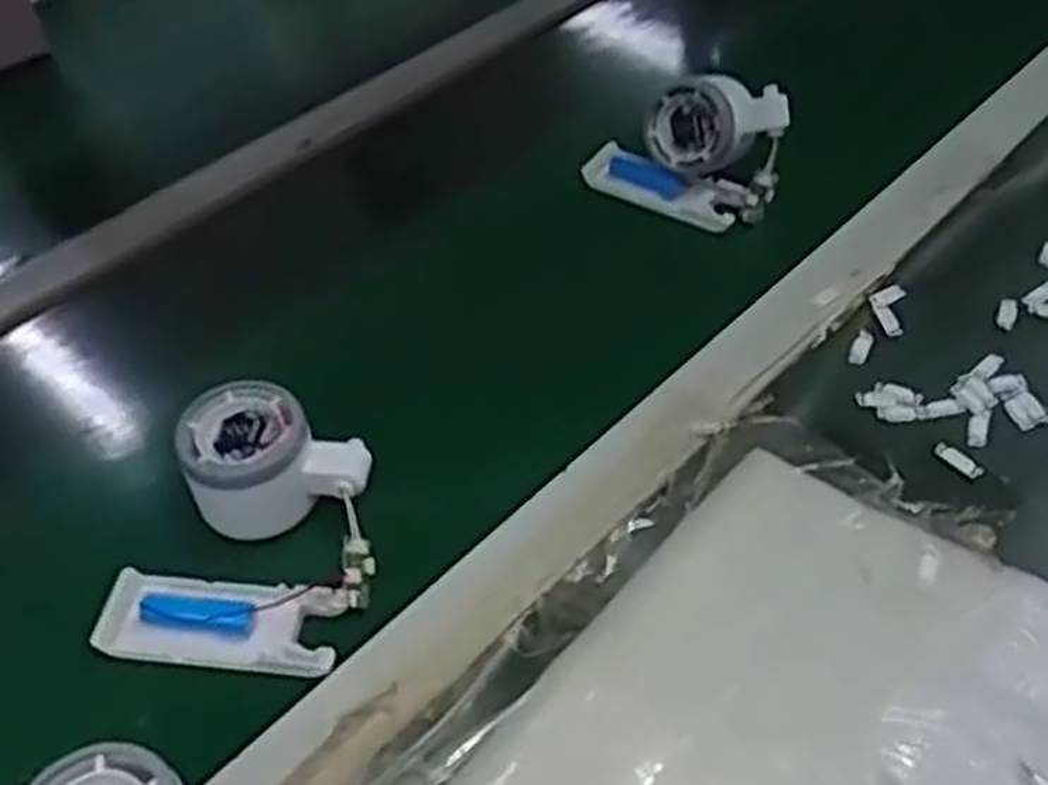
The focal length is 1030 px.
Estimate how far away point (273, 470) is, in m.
0.461
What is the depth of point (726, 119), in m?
0.622
